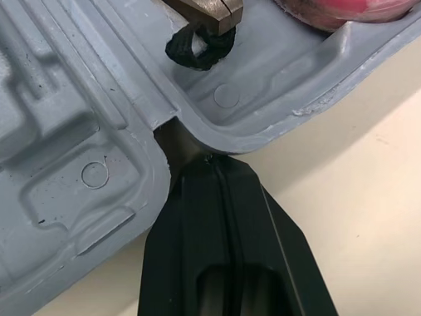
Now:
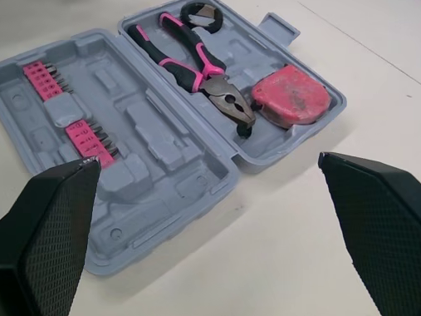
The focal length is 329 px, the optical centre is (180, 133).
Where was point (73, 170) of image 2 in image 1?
on the gripper
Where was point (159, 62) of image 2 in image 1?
out of view
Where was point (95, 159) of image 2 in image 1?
on the gripper
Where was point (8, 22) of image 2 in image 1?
out of view
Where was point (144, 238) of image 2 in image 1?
out of view
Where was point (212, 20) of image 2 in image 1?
out of view
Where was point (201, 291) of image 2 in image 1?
out of view
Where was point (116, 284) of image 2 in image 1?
out of view
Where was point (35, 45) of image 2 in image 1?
out of view
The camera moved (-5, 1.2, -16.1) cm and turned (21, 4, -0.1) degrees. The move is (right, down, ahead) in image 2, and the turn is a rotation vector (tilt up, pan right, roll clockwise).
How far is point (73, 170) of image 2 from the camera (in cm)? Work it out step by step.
Match in image 1: it moves with the camera, so can't triangulate
Depth: about 8.2 cm
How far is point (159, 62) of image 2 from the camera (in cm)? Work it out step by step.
Match in image 1: out of view, so can't triangulate
Depth: about 30.1 cm
